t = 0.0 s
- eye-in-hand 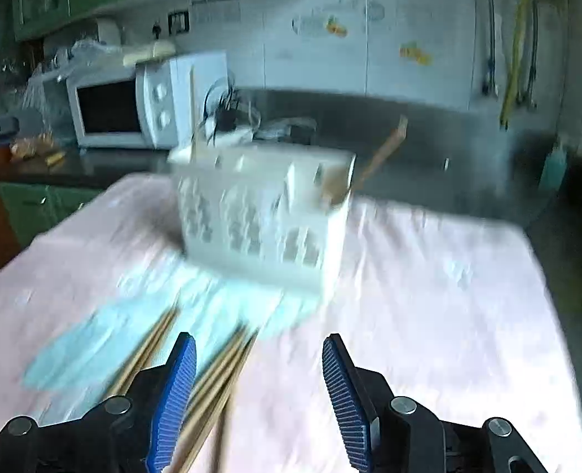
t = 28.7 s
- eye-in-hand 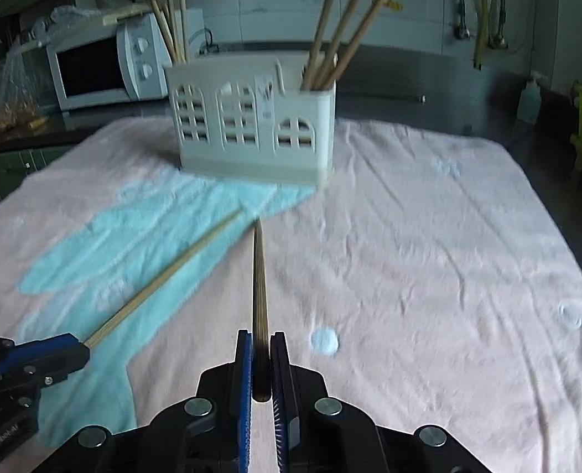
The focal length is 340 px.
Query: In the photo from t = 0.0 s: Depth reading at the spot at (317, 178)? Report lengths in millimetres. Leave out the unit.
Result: 359
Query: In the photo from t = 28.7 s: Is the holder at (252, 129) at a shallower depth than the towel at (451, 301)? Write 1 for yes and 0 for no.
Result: 0
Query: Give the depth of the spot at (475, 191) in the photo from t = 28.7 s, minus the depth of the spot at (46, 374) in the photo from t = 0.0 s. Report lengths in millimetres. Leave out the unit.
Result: 128
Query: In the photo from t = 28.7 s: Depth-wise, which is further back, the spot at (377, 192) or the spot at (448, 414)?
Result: spot at (377, 192)
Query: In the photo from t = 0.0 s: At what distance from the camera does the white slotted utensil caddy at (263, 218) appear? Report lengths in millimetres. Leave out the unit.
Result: 338
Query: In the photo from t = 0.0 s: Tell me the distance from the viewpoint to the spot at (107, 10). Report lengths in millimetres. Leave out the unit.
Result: 806
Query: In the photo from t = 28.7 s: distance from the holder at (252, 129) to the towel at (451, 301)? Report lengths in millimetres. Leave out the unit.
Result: 262
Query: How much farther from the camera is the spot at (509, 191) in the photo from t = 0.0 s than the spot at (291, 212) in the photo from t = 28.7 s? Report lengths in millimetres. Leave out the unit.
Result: 368
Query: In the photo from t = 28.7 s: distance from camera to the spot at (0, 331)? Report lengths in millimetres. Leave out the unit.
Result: 206
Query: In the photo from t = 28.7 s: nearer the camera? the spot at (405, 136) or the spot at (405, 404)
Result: spot at (405, 404)
